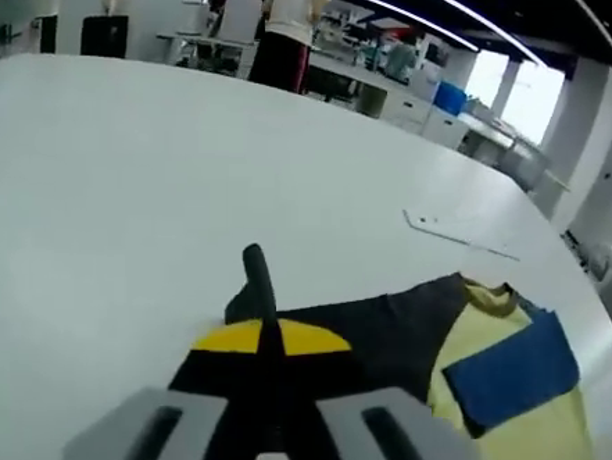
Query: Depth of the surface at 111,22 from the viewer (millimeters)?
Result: About 1429 mm.
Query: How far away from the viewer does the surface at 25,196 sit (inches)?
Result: About 8.9 in.
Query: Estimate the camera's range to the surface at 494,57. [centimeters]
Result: About 462.4 cm.
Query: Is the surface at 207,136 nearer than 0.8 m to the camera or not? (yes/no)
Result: Yes.
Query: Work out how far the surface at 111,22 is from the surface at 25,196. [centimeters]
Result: About 223.8 cm.
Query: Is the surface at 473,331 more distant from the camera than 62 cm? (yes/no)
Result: No.
